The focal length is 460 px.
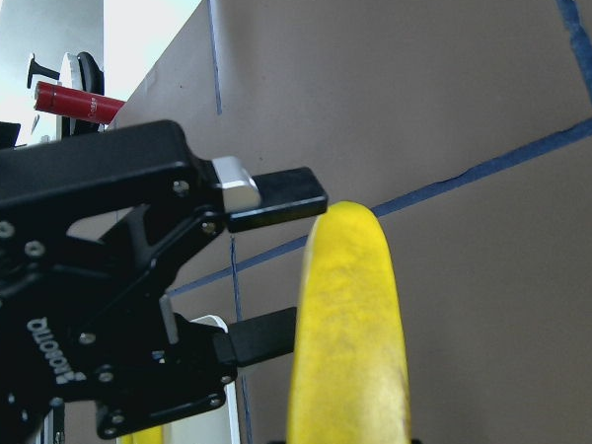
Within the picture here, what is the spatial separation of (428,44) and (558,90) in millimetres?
111

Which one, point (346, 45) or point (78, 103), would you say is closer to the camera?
point (346, 45)

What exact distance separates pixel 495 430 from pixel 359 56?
31.2 centimetres

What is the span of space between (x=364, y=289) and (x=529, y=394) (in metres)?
0.194

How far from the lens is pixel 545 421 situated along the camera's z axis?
0.266m

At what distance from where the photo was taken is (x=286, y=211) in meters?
0.153

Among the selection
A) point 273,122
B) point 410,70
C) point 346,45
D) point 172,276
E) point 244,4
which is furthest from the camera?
point 244,4

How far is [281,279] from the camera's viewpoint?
1.545 ft

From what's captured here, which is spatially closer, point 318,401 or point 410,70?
point 318,401

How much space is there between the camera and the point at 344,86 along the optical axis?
1.373 feet

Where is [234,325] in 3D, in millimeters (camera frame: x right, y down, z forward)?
(-28, 47, 208)

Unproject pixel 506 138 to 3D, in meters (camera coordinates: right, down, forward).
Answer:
(0.138, -0.055, 0.296)

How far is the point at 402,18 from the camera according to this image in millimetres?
371

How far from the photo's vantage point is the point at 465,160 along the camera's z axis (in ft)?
1.045

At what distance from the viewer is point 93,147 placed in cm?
13.2

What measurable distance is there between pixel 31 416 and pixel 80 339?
40 millimetres

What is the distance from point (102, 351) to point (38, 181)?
68 mm

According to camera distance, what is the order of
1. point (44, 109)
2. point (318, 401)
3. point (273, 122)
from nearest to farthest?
point (318, 401), point (273, 122), point (44, 109)

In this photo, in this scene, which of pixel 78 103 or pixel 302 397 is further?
pixel 78 103

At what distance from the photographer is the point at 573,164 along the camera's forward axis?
264 mm

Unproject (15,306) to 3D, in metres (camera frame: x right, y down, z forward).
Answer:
(-0.086, 0.026, 0.141)

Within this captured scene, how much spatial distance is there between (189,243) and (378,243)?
6.5cm

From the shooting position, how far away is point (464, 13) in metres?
0.327
